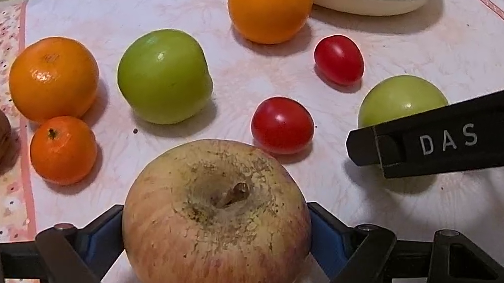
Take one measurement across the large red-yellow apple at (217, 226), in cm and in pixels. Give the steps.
Real span ~ 6.5 cm
Edges: (122, 226), (310, 226)
Apparent span = 310 - 122 = 188 px
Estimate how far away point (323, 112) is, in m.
0.223
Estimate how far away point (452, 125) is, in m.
0.096
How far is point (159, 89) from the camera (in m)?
0.192
